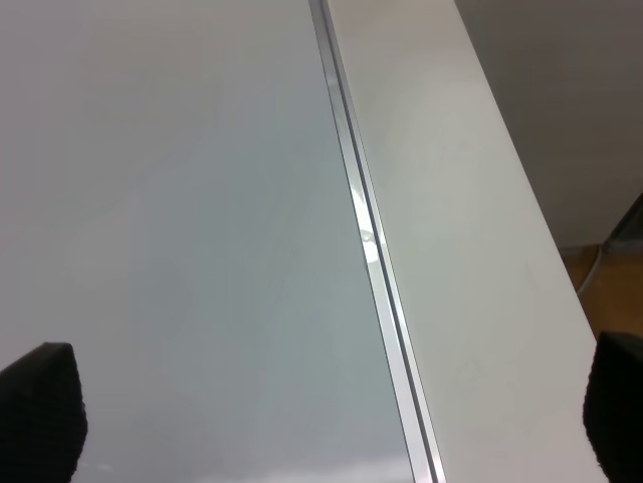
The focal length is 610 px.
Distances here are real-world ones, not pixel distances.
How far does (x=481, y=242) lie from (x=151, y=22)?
0.383 metres

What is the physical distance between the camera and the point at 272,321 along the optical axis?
40.0 centimetres

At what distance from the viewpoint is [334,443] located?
353 millimetres

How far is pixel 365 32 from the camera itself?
60.8 cm

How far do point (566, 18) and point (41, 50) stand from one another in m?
0.623

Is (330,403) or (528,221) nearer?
(330,403)

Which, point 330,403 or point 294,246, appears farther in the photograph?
point 294,246

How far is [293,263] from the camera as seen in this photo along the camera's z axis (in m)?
0.430

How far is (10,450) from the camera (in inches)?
3.68

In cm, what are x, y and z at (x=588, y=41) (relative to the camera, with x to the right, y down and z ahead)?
(35.5, -26.9, 83.1)

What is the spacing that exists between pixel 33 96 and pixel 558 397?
1.533 feet

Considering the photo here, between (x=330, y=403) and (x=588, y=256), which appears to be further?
(x=588, y=256)

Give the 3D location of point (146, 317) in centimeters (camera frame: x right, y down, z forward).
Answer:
(-11.4, 4.8, 39.6)

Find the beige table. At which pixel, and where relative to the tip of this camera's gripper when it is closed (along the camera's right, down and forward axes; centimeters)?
[452, 201], offset (9.8, -6.1, 35.5)

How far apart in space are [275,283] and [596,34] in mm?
640

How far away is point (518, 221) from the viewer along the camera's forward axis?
467 mm

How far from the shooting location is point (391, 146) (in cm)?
50.9

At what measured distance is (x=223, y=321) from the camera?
398mm
